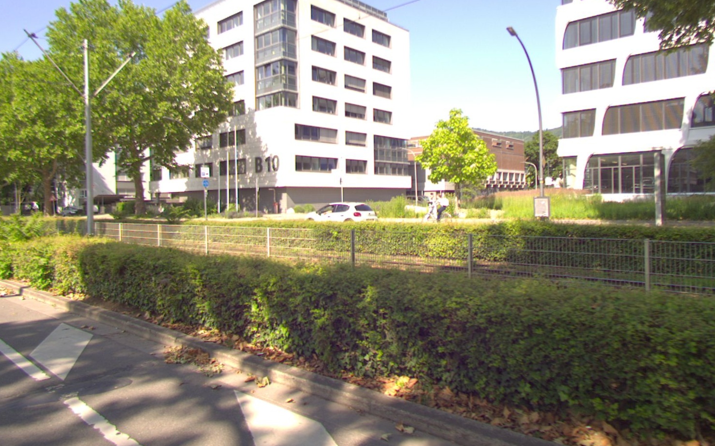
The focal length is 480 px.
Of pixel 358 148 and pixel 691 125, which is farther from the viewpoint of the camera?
pixel 358 148

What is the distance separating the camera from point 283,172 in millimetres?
50009

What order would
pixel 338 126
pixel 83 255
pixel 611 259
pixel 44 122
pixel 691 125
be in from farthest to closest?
1. pixel 338 126
2. pixel 44 122
3. pixel 691 125
4. pixel 611 259
5. pixel 83 255

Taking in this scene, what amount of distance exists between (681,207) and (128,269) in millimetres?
23443

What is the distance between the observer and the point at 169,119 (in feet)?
150

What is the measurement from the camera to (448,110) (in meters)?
34.7

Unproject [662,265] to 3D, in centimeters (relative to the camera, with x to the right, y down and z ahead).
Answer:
(553, 74, 877)

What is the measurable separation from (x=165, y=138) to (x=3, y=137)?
85.4 feet

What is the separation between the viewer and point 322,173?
178 ft

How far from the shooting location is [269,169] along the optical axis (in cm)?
5158

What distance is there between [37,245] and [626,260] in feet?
36.7

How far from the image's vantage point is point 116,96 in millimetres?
39330

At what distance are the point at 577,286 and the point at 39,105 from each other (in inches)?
1715

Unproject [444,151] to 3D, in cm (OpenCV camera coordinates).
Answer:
(580, -471, 3227)

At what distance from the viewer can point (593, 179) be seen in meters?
37.5

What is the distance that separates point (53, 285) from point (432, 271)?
695 cm

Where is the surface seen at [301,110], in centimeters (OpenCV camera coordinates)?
(-601, -1172, 5170)

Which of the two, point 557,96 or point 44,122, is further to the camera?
point 44,122

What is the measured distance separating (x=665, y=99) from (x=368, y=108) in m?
33.6

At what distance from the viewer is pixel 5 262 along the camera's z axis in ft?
34.8

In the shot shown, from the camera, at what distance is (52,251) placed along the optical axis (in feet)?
28.9

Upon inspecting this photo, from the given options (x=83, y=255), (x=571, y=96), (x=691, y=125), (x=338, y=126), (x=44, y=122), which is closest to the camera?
(x=83, y=255)

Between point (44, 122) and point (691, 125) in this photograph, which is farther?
point (44, 122)
